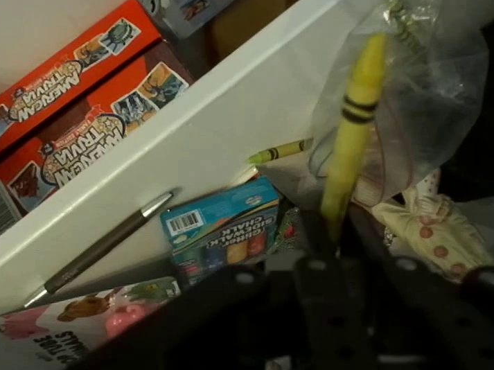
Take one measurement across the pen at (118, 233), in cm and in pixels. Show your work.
Physical span ~ 13.9 cm
Edges: (25, 307), (176, 188)
Span in the image = sqrt((176 - 25)**2 + (307 - 188)**2) = 192 px
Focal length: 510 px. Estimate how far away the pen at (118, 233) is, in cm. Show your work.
Depth = focal length * physical span / span in the image = 510 * 13.9 / 192 = 36.9 cm
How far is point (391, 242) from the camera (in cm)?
44.2
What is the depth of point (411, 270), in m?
0.126
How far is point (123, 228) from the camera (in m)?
0.355
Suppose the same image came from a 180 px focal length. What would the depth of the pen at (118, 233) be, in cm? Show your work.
Depth = focal length * physical span / span in the image = 180 * 13.9 / 192 = 13.0 cm
